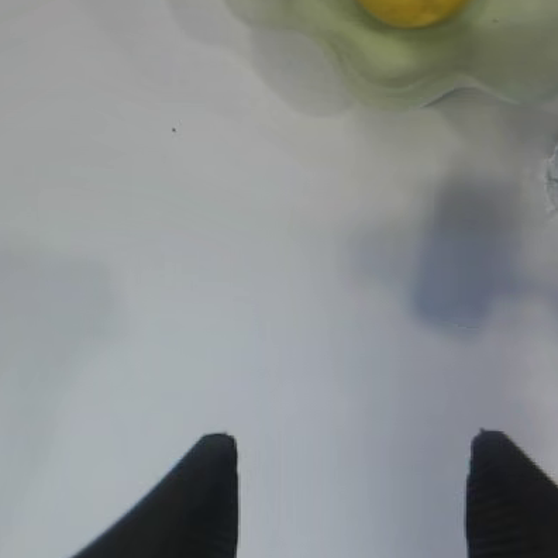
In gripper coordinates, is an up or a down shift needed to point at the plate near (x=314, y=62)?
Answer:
up
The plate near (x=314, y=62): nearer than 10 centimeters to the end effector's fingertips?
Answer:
no
